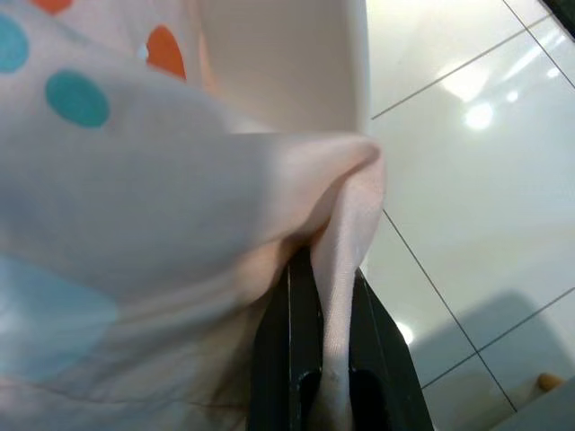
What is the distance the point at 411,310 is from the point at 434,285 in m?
0.07

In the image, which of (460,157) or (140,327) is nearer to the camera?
(140,327)

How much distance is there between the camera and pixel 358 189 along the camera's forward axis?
83mm

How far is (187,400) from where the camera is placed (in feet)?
0.28

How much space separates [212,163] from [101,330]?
0.144 ft

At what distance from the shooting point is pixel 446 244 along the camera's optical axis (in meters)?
0.77

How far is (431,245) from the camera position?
0.77 meters

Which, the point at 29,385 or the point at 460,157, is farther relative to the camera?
the point at 460,157

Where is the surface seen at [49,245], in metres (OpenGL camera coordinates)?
(-0.050, -0.007, -0.076)

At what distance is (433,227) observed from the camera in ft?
2.56

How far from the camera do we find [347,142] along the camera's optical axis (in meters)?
0.08

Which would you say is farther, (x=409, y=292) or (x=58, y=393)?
(x=409, y=292)

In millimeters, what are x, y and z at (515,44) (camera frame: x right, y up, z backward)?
(565, 412, -891)

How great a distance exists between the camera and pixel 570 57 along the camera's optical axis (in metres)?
0.88

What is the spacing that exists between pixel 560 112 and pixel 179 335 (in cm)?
104.5

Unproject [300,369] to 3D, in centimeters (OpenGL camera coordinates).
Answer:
(0.2, -2.8, -6.5)

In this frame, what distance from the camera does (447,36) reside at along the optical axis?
905 millimetres

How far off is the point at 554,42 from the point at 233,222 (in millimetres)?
1127

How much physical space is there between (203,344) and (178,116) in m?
0.06

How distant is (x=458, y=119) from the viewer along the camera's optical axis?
33.43 inches
